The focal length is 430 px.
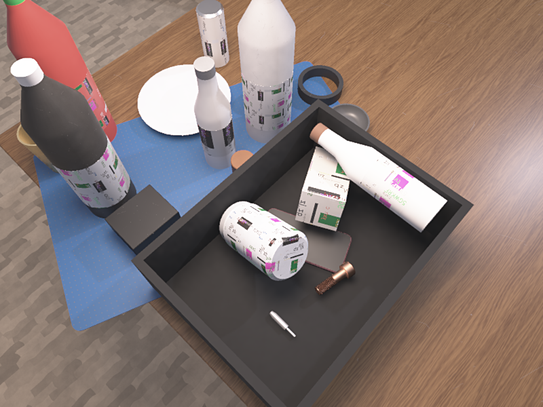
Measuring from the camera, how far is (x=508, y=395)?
2.020ft

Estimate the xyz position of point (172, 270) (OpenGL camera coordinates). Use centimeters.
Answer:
(-15.8, -10.8, -68.3)

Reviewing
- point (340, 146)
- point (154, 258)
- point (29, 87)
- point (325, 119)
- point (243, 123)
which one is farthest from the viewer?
point (243, 123)

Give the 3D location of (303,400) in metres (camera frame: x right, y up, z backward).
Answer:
(0.038, -0.233, -0.503)

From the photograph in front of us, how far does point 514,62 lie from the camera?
93.3cm

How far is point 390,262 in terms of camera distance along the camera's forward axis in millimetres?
708

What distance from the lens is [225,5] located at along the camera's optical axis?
40.40 inches

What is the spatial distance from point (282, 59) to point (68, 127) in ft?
1.05

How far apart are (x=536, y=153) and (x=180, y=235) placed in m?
0.69

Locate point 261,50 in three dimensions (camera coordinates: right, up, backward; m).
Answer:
(-0.015, 0.226, -0.628)

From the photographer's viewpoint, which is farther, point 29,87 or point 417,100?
point 417,100

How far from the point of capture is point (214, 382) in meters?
1.38

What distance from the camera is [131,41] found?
6.982ft

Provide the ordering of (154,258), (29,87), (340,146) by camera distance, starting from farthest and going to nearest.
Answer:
1. (340,146)
2. (154,258)
3. (29,87)

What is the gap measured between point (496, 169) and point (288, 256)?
46.4 centimetres

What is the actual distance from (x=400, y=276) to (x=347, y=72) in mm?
463

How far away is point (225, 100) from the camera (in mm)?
678

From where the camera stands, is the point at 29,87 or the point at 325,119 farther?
the point at 325,119

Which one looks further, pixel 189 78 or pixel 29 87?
pixel 189 78

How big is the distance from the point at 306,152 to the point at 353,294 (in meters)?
0.28

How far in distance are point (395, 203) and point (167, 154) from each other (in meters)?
0.44

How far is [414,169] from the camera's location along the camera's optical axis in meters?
0.66

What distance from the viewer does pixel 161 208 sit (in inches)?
27.78
